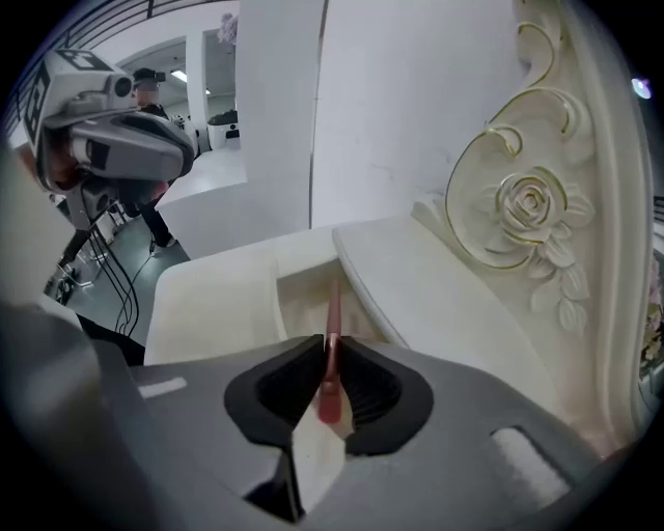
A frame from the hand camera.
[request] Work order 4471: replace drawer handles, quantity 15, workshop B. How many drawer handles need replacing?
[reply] The work order calls for 15 drawer handles to be replaced.
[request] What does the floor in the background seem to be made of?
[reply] It looks like smooth, shiny grey tile or coated concrete.
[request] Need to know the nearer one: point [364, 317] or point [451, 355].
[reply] Point [451, 355].
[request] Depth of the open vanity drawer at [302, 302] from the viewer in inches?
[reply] Around 7.1 inches.
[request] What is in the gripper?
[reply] A thin pink stick
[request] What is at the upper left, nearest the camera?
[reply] Part of a grey and white robot arm
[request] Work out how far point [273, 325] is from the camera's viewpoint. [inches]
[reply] Around 7.3 inches.
